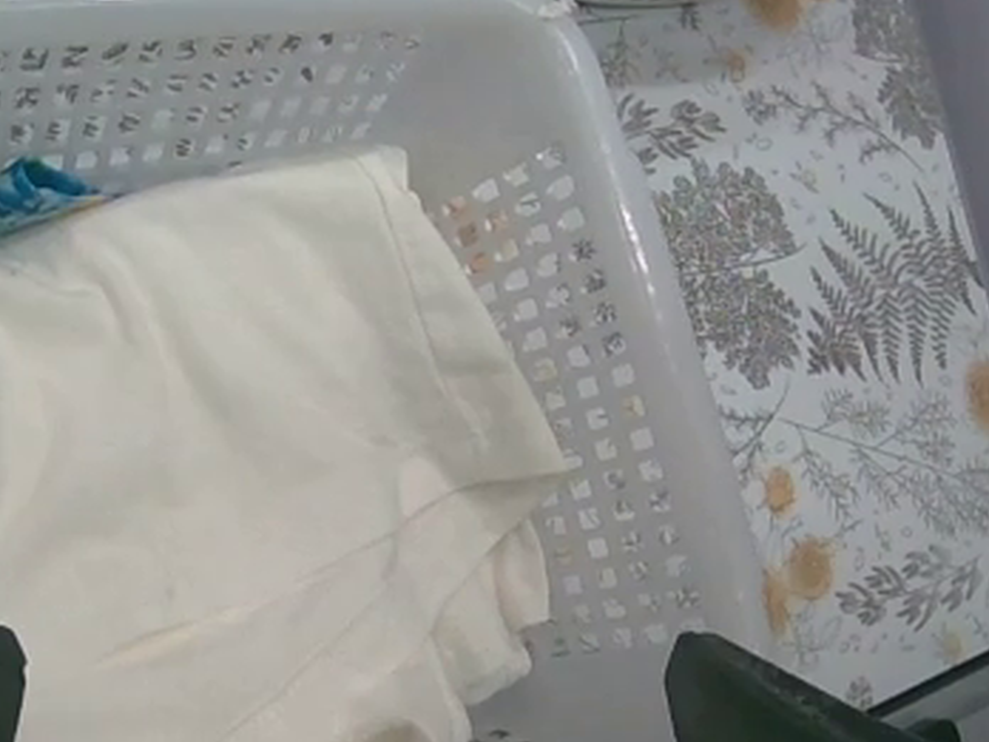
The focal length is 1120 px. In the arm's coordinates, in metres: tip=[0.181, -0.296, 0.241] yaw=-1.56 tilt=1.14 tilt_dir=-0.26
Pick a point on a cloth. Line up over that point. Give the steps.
Cloth: at (208, 436)
Going straight down, the gripper lands at: (38, 697)
Offset right in the picture ≈ 0.050 m
Offset up in the picture ≈ 0.079 m
Picture right, in the arm's axes = (cos(yaw), sin(yaw)) = (cos(-1.56), sin(-1.56)) = (0.011, -1.000)
Picture up, in the arm's axes = (-sin(yaw), cos(yaw)) = (1.000, 0.011)
Move = offset right * picture right + offset up * picture up = 0.050 * (0.011, -1.000) + 0.079 * (1.000, 0.011) = (0.080, -0.049) m
New position = tip + move = (0.181, -0.296) + (0.080, -0.049) = (0.261, -0.345) m
Length of the move = sqrt(0.080^2 + (-0.049)^2) = 0.094 m
Lined up already (within 0.02 m)? 0.094 >= 0.02, so no
